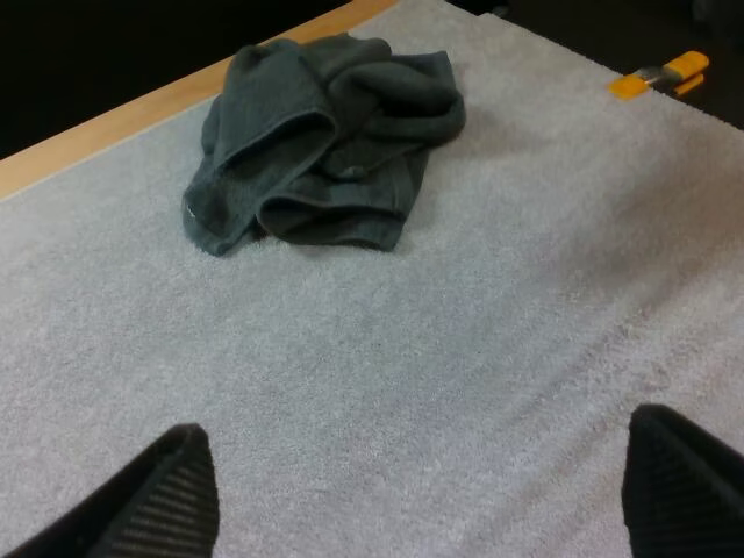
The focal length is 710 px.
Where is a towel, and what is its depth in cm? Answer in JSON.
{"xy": [320, 144], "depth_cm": 55.7}
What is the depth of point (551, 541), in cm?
39.7
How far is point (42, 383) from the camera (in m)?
0.469
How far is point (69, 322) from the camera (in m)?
0.501
